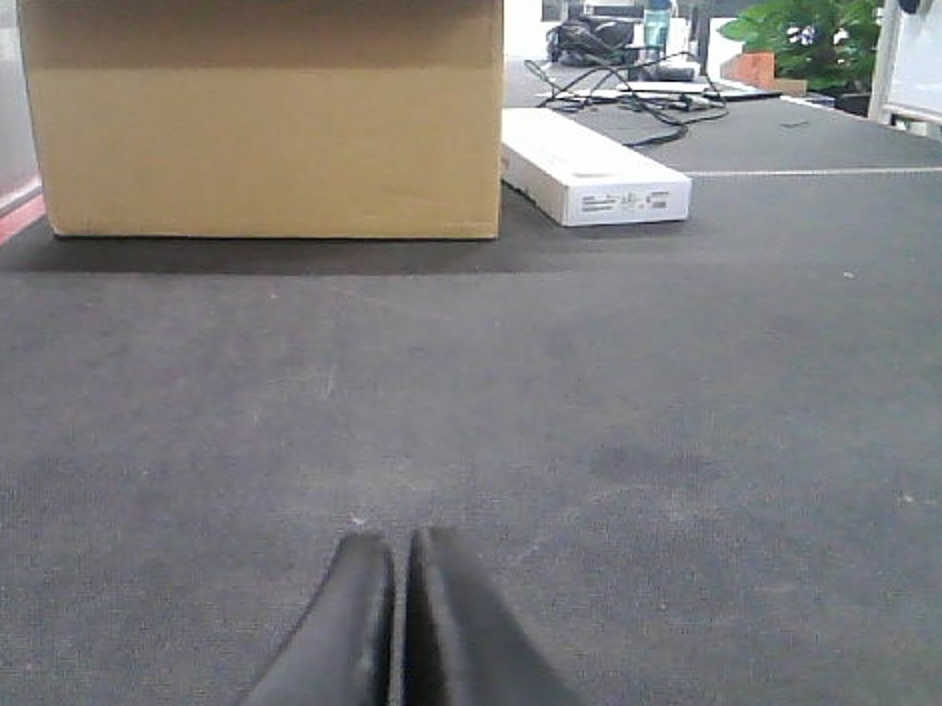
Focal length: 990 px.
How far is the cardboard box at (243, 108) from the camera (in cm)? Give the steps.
Real size ≈ 44.5 cm
Edge pixels: (31, 108), (499, 108)
Apparent size = 499 - 31 = 468 px
Distance from the camera = focal length × real size / apparent size = 990 × 44.5 / 468 = 94.1 cm
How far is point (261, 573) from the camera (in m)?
0.447
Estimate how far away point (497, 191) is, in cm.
98.3
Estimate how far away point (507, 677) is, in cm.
8.4
